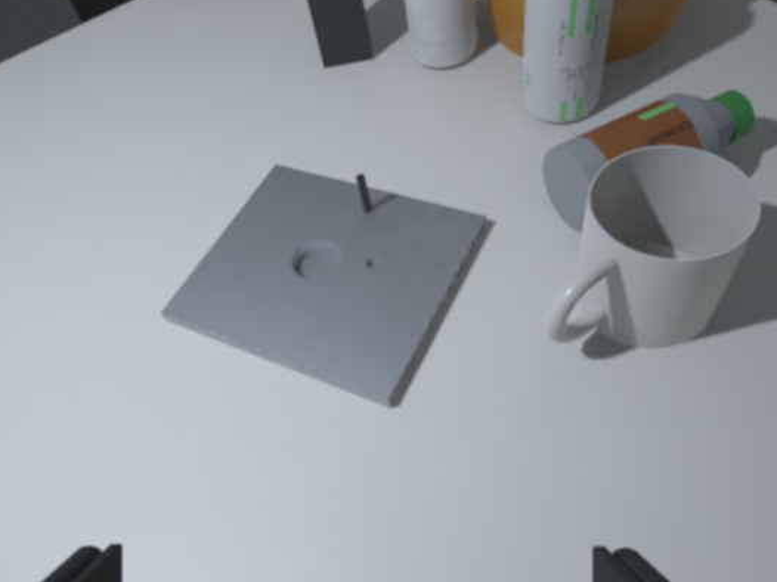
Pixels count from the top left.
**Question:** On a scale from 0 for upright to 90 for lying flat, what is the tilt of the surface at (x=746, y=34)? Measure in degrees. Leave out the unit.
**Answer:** 90

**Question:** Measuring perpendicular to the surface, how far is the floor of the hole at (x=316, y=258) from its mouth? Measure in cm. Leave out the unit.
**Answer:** 0.8

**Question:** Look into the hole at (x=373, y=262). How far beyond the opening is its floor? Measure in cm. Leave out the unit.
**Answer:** 0.4

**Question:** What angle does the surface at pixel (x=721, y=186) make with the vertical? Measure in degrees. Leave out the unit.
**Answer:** 0

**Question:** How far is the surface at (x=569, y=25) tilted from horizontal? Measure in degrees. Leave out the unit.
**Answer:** 90

